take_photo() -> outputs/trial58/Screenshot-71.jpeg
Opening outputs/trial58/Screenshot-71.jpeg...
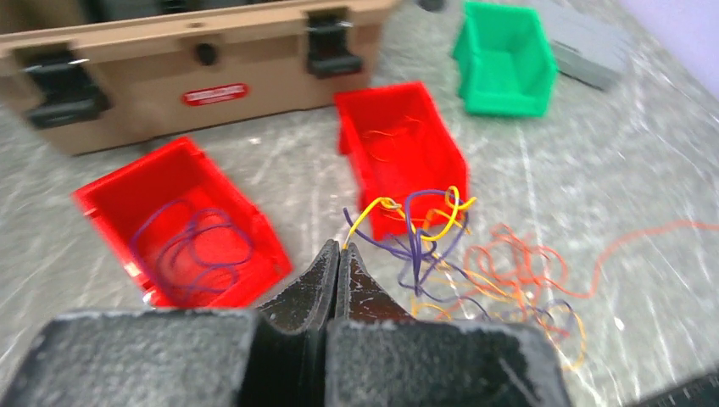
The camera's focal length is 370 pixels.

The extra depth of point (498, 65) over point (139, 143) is 14.0 centimeters.
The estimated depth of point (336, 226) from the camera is 44.7 centimeters.
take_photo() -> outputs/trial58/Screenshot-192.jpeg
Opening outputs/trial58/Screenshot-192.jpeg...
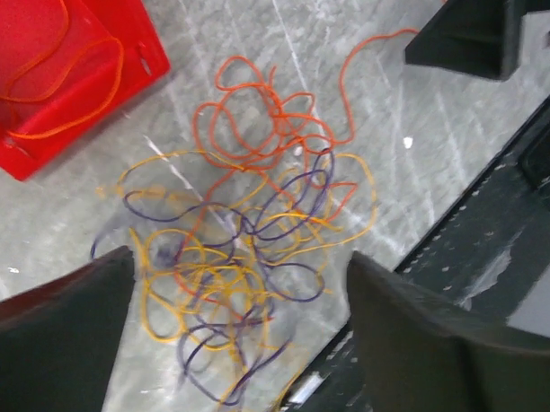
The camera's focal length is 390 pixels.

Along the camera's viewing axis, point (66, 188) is 25.8 centimeters out.
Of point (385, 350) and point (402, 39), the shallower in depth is point (385, 350).
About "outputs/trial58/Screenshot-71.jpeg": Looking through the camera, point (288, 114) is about 52.4 centimeters away.
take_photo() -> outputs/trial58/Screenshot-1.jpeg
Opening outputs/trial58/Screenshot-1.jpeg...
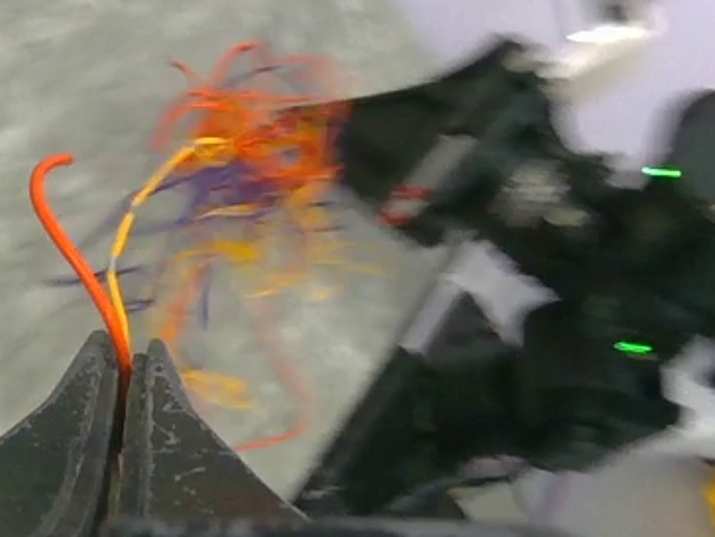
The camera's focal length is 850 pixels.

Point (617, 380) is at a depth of 45.9 centimeters.
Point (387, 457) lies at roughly 52.5 centimeters from the camera.
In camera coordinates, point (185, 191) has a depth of 48.4 centimeters.
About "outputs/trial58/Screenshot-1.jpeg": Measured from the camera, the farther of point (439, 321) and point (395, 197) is point (439, 321).
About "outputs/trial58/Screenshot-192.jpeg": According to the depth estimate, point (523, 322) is 38.5 centimeters from the camera.
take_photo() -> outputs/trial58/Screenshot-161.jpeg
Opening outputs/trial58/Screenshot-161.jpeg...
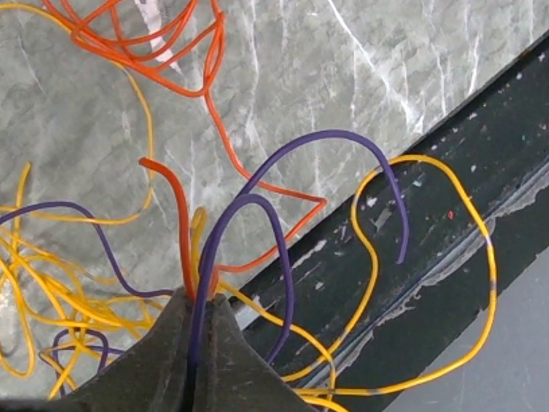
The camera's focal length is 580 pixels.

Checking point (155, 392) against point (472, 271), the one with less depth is point (155, 392).
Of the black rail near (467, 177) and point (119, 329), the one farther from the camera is the black rail near (467, 177).
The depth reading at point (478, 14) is 32.7 centimeters.
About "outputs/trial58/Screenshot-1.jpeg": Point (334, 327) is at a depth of 54.2 centimeters.
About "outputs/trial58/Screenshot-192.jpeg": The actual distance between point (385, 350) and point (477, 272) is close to 31.2 centimeters.
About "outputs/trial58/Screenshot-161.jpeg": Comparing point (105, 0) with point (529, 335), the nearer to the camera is point (105, 0).
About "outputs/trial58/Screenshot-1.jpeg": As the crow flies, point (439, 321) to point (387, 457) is 11.8 centimeters.
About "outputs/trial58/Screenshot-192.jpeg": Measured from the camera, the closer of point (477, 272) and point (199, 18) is point (199, 18).
